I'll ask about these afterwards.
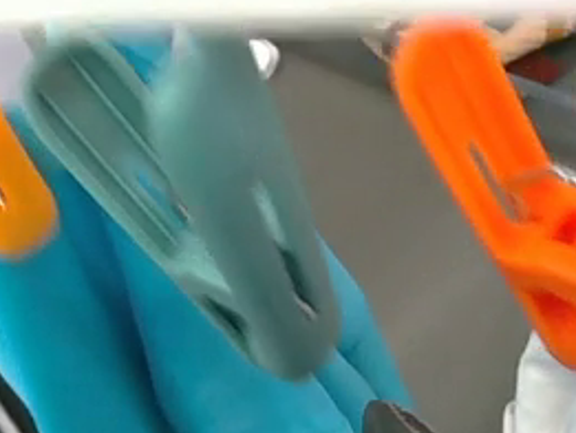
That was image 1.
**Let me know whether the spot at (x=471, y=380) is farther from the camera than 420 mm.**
Yes.

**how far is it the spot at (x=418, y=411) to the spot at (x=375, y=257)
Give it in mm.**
That's roughly 130 mm.

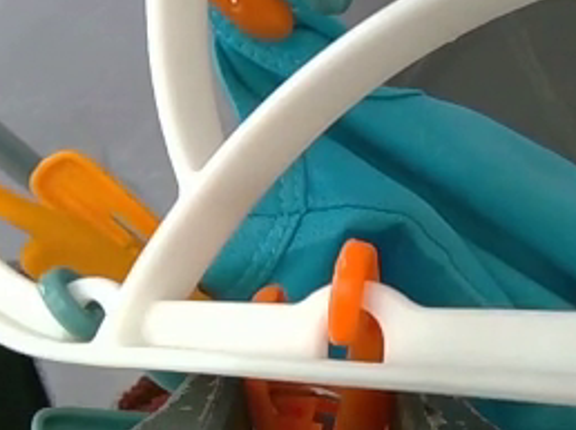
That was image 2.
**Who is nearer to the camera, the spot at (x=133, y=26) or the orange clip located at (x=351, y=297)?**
The orange clip located at (x=351, y=297) sits closer.

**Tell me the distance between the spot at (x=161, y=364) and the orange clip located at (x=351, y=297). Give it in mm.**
Somewhere around 28 mm.

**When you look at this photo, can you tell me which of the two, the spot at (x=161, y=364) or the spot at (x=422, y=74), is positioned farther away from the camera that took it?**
Probably the spot at (x=422, y=74).

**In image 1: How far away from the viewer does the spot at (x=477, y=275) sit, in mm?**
That's 647 mm.

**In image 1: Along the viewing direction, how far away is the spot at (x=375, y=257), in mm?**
About 669 mm from the camera.

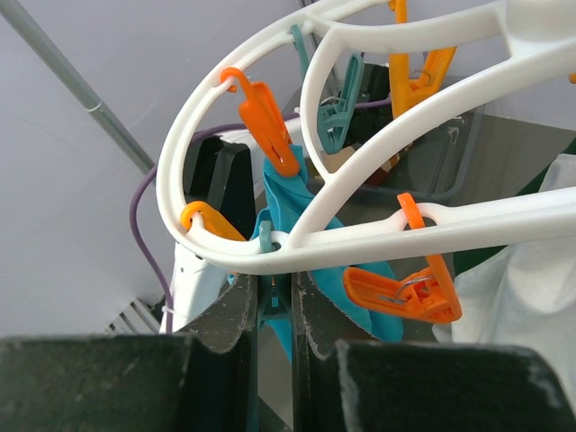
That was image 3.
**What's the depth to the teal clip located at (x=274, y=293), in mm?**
Its depth is about 105 mm.

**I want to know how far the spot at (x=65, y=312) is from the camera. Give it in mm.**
Depth: 673 mm.

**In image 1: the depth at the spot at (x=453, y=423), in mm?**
583 mm from the camera.

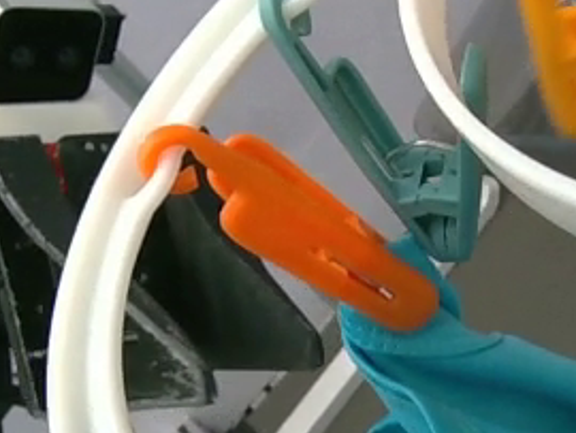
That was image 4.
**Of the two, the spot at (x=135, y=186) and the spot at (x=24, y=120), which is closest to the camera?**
Going with the spot at (x=135, y=186).

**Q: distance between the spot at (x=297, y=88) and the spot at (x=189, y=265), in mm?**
Around 539 mm, point to point.

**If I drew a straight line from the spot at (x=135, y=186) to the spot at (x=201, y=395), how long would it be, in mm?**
They're about 135 mm apart.

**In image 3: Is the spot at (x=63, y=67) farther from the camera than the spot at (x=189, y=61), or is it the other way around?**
I'd go with the spot at (x=189, y=61).

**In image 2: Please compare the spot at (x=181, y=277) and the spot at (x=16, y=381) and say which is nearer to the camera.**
The spot at (x=181, y=277) sits closer.

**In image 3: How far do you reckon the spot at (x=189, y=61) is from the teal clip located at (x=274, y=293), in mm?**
I get 672 mm.

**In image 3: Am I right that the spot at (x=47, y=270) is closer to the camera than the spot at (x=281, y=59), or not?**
Yes.

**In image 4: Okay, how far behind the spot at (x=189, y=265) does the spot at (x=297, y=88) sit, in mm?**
About 516 mm further away.

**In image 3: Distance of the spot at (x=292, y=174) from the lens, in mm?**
It's 212 mm away.

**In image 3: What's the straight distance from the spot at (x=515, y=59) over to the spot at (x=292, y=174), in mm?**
About 136 mm apart.

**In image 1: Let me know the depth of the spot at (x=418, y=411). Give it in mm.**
That's 591 mm.

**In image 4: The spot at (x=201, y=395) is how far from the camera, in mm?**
About 266 mm.

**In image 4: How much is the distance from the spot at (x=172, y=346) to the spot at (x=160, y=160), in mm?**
I'd say 135 mm.

